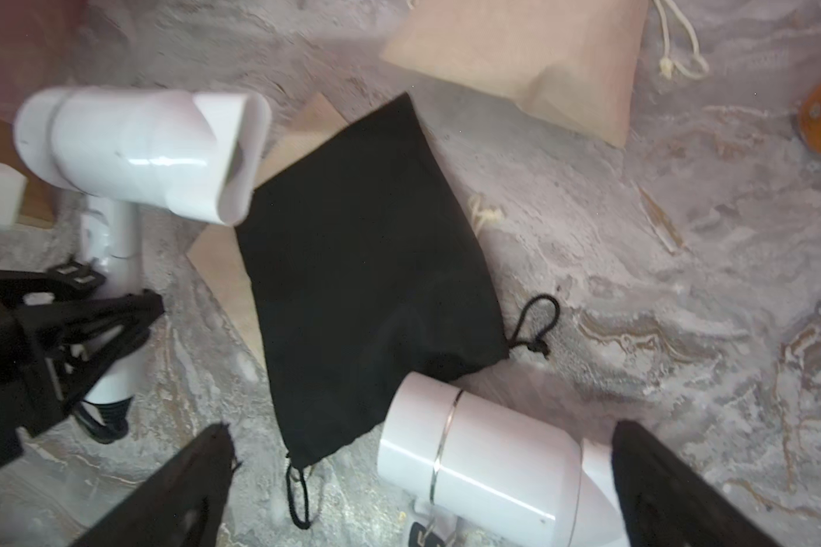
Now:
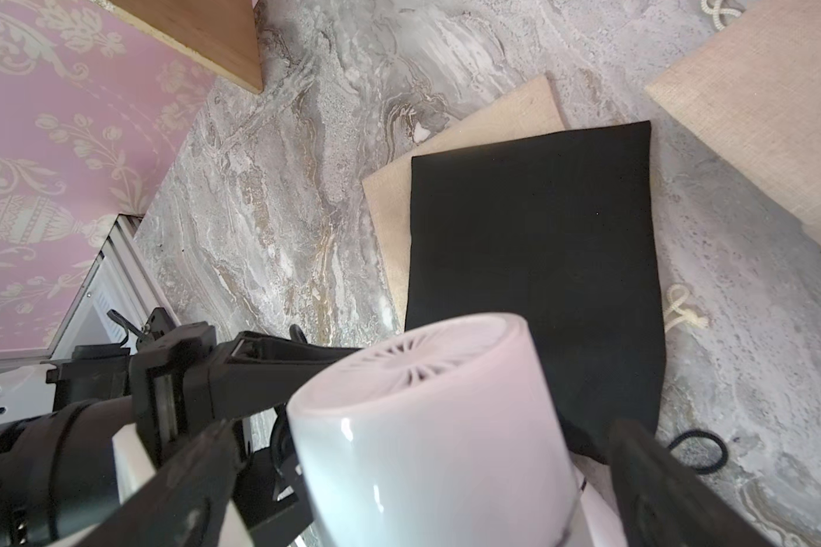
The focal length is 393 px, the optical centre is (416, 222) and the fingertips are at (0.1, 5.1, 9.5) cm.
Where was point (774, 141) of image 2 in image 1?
[469, 54]
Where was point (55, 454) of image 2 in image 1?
out of view
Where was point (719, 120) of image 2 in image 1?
[433, 56]
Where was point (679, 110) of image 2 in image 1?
[406, 60]
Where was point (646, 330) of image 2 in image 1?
[463, 246]
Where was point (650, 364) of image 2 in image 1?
[476, 271]
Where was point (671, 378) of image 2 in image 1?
[497, 270]
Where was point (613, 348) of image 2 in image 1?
[446, 271]
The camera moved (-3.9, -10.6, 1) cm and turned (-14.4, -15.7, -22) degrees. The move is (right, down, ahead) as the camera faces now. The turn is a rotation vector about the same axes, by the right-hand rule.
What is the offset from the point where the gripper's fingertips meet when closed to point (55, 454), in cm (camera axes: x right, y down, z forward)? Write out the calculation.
In image 1: out of view, so can't triangulate
Depth by eye ~ 15.5 cm
Right of the camera ~ -14.3 cm
Down from the camera ~ 8.6 cm
Offset = (right, down, depth) - fingertips = (-14.3, 8.6, 15.5) - (0.1, 5.1, 9.5) = (-14.4, 3.5, 6.0) cm
Is that point where the fingertips would close? no
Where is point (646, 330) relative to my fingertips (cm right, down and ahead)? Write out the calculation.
In image 1: (463, 246)
Lens distortion: small
Corrected for the turn = (463, 246) rotated by (14.4, 15.7, 22) degrees = (584, 186)
Shift in y = 186 - 330 = -144 px
Pixels from centre = 186 - 222 = -36 px
Depth = (focal length * move down - pixels from centre * move ahead) / shift = (393 * (-10.6) - (-36) * 1) / (-144) = (-4165.8 - (-36)) / (-144) = -4129.8 / (-144) = 28.7 cm
Right of the camera ~ 16.8 cm
Down from the camera ~ 7.4 cm
Offset = (right, down, depth) - fingertips = (16.8, 7.4, 28.7) - (0.1, 5.1, 9.5) = (16.7, 2.3, 19.2) cm
Is that point where the fingertips would close? no
